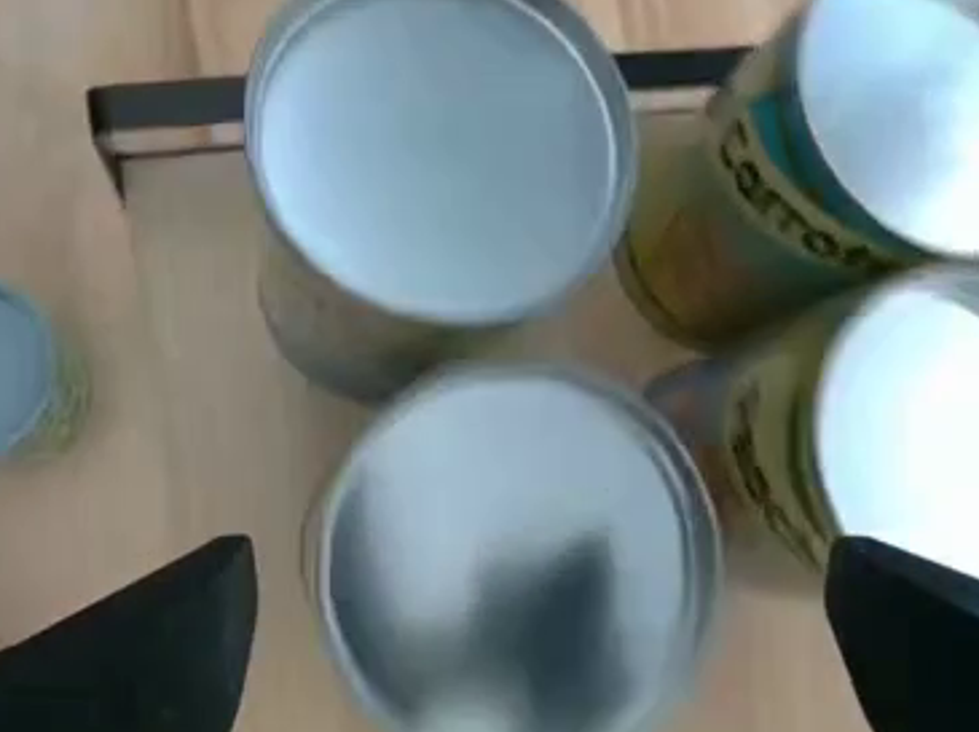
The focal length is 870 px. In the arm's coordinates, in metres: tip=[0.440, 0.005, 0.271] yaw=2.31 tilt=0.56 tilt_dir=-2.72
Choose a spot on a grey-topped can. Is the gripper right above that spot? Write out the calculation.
Grey-topped can: pixel (513, 545)
Where the gripper would land: (488, 566)
Error right in the image ≈ 0.005 m
Error up in the image ≈ 0.004 m
Image right, in the arm's axes = (cos(yaw), sin(yaw)) = (cos(2.31), sin(2.31)) = (-0.674, 0.739)
Image up, in the arm's axes = (-sin(yaw), cos(yaw)) = (-0.739, -0.674)
Move = error right * image right + error up * image up = 0.005 * (-0.674, 0.739) + 0.004 * (-0.739, -0.674) = (-0.006, 0.001) m
Goal = tip + move = (0.440, 0.005) + (-0.006, 0.001) = (0.434, 0.006) m
Length of the move = sqrt((-0.006)^2 + 0.001^2) = 0.006 m
Lined up (within 0.02 m)? 0.006 < 0.02, so yes
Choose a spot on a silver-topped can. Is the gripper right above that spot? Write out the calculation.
Silver-topped can: pixel (913, 427)
Where the gripper would land: (488, 566)
Error right in the image ≈ 0.080 m
Error up in the image ≈ 0.026 m
Image right, in the arm's axes = (cos(yaw), sin(yaw)) = (cos(2.31), sin(2.31)) = (-0.674, 0.739)
Image up, in the arm's axes = (-sin(yaw), cos(yaw)) = (-0.739, -0.674)
Move = error right * image right + error up * image up = 0.080 * (-0.674, 0.739) + 0.026 * (-0.739, -0.674) = (-0.073, 0.042) m
Goal = tip + move = (0.440, 0.005) + (-0.073, 0.042) = (0.367, 0.047) m
Length of the move = sqrt((-0.073)^2 + 0.042^2) = 0.084 m
Lined up (within 0.02 m)? 0.084 >= 0.02, so no
